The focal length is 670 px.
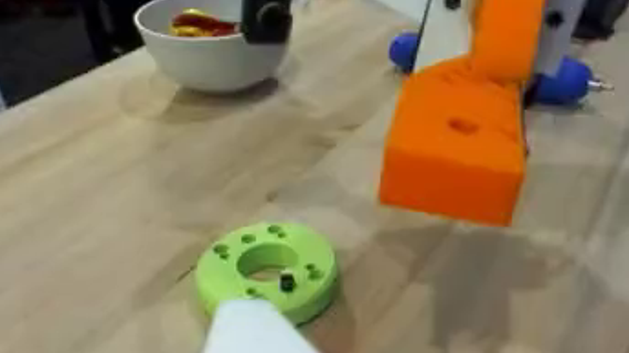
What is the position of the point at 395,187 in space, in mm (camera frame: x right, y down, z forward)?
(22, 3, 181)

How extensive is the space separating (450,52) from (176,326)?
0.230 m

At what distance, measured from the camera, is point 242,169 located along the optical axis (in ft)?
1.842

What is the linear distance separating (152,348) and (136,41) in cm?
266.7

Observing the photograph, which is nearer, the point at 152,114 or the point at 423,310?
the point at 423,310

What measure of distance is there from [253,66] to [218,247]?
10.02 inches

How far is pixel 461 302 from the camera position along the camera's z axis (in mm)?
406

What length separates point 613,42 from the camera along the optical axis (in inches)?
29.53

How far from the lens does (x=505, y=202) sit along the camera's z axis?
0.178 metres

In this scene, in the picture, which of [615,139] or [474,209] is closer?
[474,209]

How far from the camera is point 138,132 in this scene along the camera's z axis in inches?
24.66

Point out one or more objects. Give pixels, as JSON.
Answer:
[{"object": "blue screwdriver", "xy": [549, 85]}]

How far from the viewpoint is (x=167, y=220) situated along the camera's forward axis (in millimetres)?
504

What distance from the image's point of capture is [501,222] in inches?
7.14

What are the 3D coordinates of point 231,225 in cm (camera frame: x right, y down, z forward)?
(-6.0, 3.6, 49.4)

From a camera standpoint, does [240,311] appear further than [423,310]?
No

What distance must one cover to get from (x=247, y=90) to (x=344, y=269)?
0.302 m

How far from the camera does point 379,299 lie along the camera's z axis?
0.415 meters
